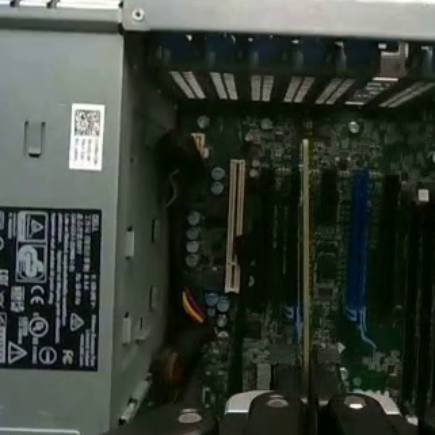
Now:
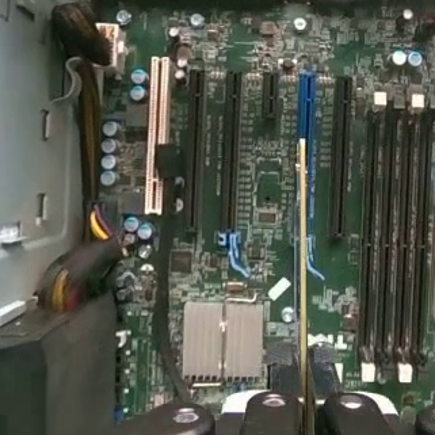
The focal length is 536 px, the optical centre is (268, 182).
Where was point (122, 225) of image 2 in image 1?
[204, 300]
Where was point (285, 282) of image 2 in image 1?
[340, 346]
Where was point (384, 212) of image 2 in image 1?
[424, 287]
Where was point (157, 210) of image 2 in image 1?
[236, 289]
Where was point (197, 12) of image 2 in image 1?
[265, 117]
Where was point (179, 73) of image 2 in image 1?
[253, 172]
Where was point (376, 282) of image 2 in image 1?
[417, 346]
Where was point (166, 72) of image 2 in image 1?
[242, 172]
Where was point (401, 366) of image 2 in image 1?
out of view
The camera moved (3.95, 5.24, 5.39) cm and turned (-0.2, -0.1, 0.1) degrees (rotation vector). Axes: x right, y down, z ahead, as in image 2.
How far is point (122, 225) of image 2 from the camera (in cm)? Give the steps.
Same point in image 1: (204, 300)
Lens distortion: small
Without the rotation = (204, 300) rotated by (0.2, 0.1, -0.1) degrees = (205, 298)
Disparity in x = 205 - 122 = 83 px
Pixels from centre = 205 - 268 = -63 px
Depth = (focal length × move right - pixels from centre × move ahead) / disparity = (536 × 3.95 - (-63) × 5.39) / 83 = (2117.2 - (-339.57)) / 83 = 2456.77 / 83 = 29.6 cm
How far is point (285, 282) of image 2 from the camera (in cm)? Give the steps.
Same point in image 1: (340, 346)
Lens distortion: small
Without the rotation = (340, 346) rotated by (0.2, 0.1, -0.1) degrees = (341, 344)
Disparity in y = 344 - 282 = 62 px
Pixels from centre = 344 - 182 = 162 px
Depth = (focal length × move down - pixels from centre × move ahead) / disparity = (536 × 5.24 - 162 × 5.39) / 62 = (2808.64 - 873.18) / 62 = 1935.46 / 62 = 31.2 cm
